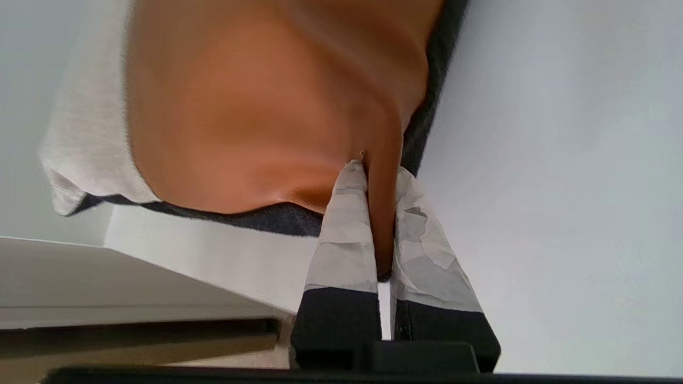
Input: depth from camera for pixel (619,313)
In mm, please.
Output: 131 millimetres
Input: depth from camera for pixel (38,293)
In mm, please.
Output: 426 millimetres
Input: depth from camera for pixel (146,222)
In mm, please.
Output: 392 millimetres
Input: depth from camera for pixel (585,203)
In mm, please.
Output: 145 millimetres
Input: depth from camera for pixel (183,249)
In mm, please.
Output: 326 millimetres
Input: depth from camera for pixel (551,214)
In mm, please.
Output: 152 millimetres
